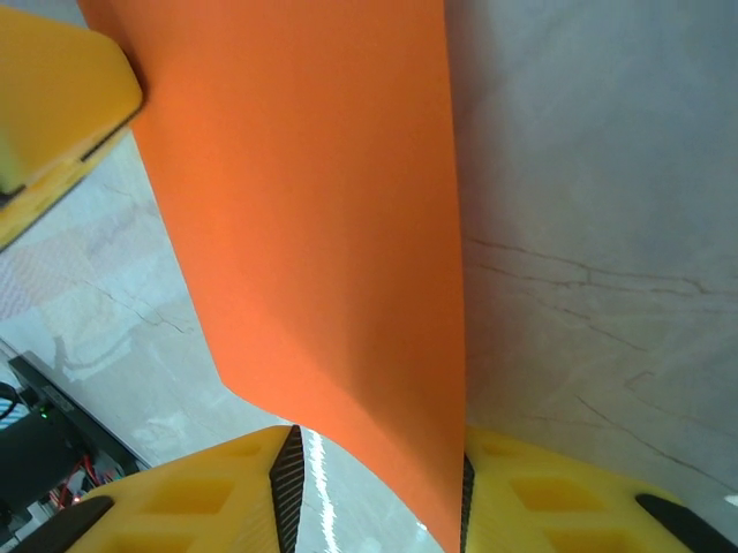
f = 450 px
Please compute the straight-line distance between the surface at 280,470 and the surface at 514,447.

about 4.0 centimeters

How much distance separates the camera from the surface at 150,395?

about 22.1 centimeters

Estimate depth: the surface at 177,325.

about 16.1 centimeters

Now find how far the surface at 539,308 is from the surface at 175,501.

about 6.4 centimeters

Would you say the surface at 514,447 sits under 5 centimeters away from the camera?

no

